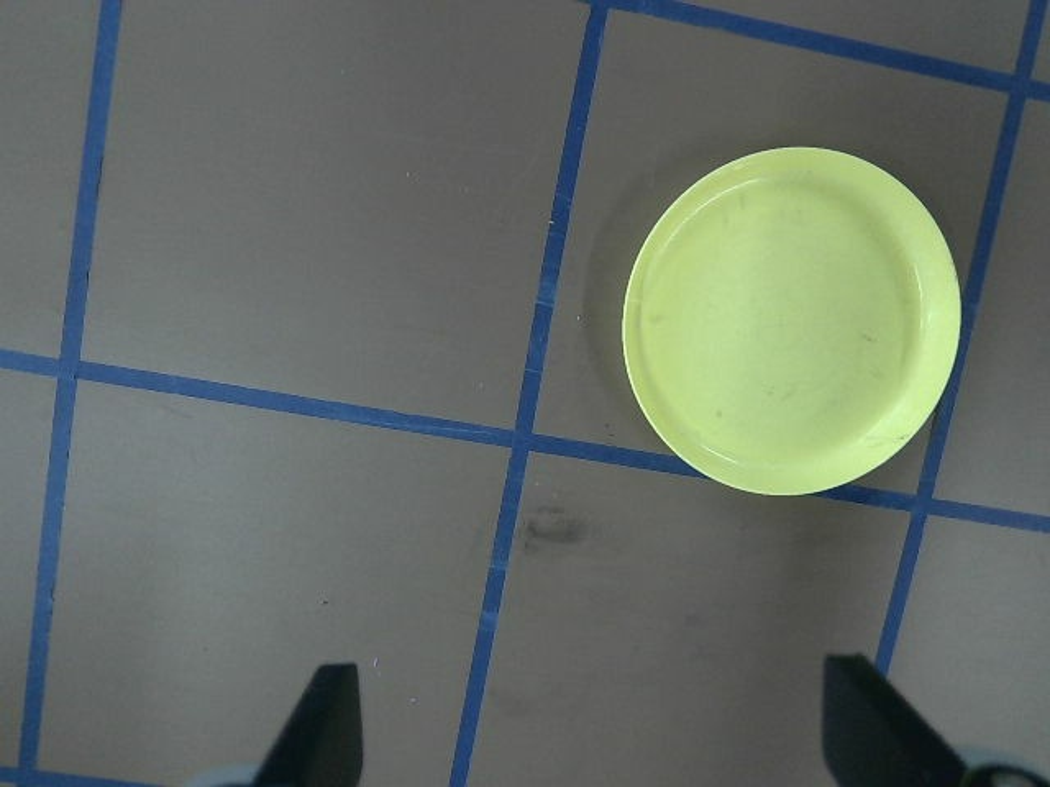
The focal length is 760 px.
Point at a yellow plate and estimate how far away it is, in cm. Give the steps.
Location: (793, 304)
Opposite edges: (791, 148), (791, 492)
Size in pixels = 492 - 148 = 344 px
Real size ≈ 18.5 cm
Depth = focal length × real size / size in pixels = 760 × 18.5 / 344 = 40.9 cm
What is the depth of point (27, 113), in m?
0.382
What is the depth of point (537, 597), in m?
0.434
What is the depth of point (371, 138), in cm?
39.4
